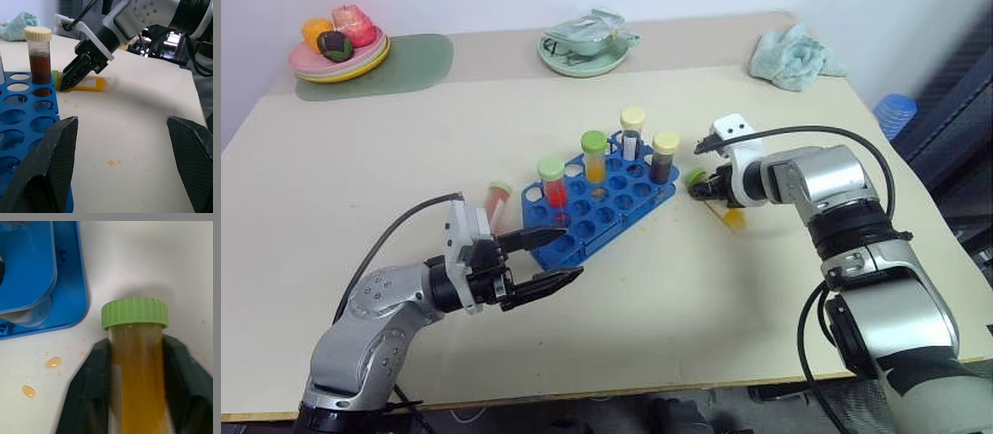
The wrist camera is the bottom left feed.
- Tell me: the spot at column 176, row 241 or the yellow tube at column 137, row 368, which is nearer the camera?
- the yellow tube at column 137, row 368
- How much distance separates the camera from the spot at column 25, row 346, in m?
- 0.125 m
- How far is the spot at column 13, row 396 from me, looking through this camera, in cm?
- 12.2 cm
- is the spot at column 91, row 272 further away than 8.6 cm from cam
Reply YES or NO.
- YES
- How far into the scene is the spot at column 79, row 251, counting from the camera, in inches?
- 4.8 in
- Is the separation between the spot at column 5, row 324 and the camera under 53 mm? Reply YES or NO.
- NO
